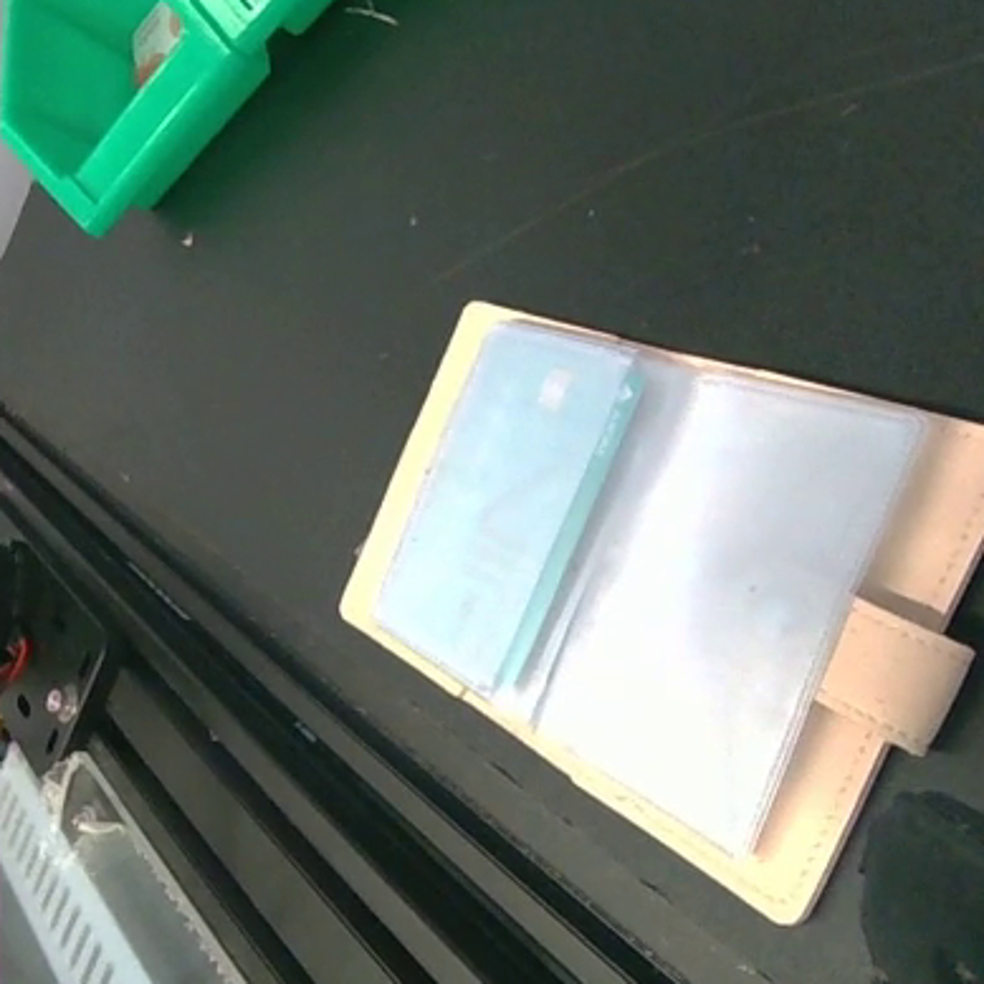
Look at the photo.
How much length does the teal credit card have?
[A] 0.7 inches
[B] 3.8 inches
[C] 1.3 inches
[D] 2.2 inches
B
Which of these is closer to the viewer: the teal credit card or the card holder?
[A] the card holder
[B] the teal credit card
A
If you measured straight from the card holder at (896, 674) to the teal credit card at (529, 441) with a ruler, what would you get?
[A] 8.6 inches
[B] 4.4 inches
B
